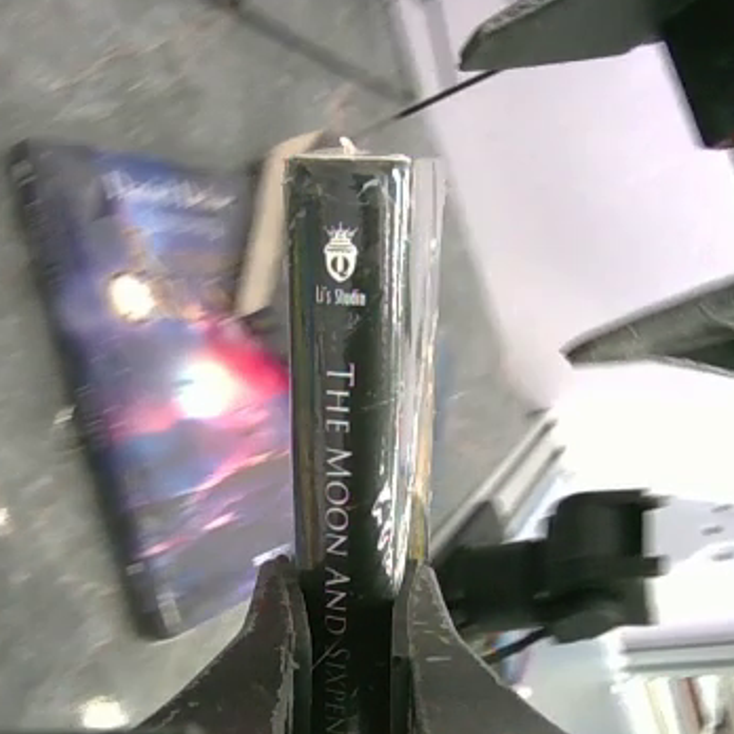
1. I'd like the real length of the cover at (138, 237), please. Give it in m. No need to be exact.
0.21 m
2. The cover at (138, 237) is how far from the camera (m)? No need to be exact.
0.37 m
